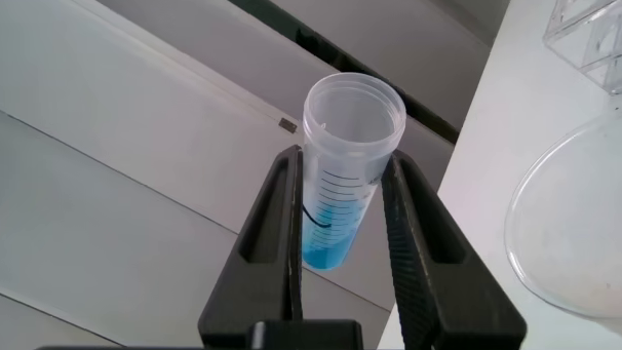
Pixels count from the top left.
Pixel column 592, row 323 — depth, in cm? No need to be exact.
19 centimetres
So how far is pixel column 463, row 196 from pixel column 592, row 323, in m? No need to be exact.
0.17 metres
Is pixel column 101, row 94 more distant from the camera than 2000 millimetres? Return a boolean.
false
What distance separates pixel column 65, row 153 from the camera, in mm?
941 millimetres
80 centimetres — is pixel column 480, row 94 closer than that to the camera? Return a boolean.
true
